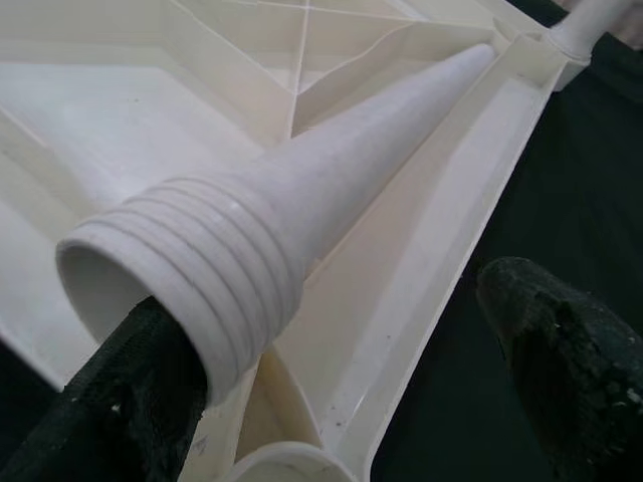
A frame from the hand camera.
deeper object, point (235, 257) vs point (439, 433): point (439, 433)
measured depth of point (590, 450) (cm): 6.2
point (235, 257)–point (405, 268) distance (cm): 14.2
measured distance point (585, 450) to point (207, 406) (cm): 6.3
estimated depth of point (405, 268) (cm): 20.1
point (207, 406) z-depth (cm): 7.5
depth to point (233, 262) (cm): 7.0
